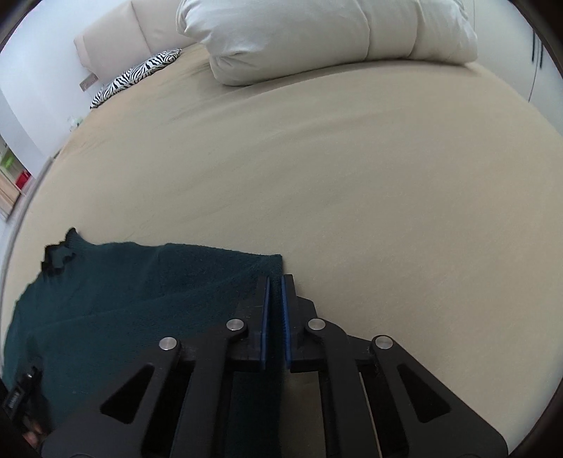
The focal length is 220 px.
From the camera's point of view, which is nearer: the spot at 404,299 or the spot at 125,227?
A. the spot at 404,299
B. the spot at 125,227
A. the spot at 404,299
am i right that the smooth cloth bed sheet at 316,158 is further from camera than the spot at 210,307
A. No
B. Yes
B. Yes
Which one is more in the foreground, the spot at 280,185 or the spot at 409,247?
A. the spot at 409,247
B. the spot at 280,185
A. the spot at 409,247
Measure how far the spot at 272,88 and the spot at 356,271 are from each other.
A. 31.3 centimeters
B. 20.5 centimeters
A. 31.3 centimeters
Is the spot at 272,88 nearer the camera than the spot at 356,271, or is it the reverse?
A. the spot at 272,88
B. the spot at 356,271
B. the spot at 356,271
